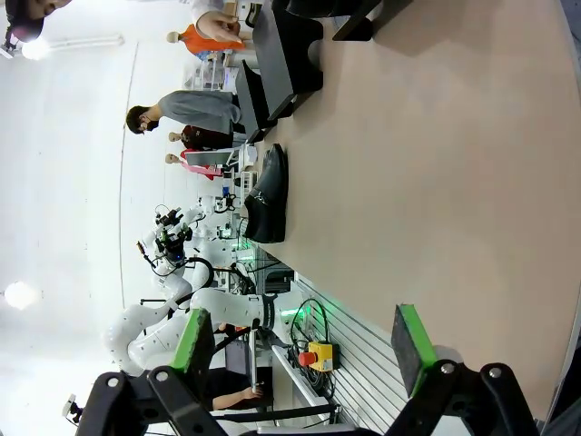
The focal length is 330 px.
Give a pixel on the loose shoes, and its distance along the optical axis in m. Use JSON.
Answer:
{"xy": [264, 194], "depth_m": 0.859}

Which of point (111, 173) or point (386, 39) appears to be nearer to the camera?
point (386, 39)

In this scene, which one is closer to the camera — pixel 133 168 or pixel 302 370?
pixel 302 370

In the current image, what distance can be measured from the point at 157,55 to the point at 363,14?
18.756 ft

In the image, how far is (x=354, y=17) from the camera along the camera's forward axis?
33.6 centimetres

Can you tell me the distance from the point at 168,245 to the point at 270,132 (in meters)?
0.599

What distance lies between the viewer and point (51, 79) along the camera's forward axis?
409.3cm

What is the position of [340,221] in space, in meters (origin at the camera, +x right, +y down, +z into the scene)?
(0.082, -0.006, 0.538)

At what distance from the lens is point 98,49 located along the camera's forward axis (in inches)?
173.65

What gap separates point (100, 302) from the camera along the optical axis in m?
4.485

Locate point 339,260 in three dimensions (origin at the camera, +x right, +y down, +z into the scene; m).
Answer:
(0.079, 0.058, 0.541)

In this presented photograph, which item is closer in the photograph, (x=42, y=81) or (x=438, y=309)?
(x=438, y=309)

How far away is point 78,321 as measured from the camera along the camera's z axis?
14.231 feet

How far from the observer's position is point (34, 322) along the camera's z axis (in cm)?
403.6

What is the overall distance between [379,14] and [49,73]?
6.077m

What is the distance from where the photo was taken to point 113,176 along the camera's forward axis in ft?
15.098

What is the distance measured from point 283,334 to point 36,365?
5362 millimetres

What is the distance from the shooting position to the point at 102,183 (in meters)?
4.530
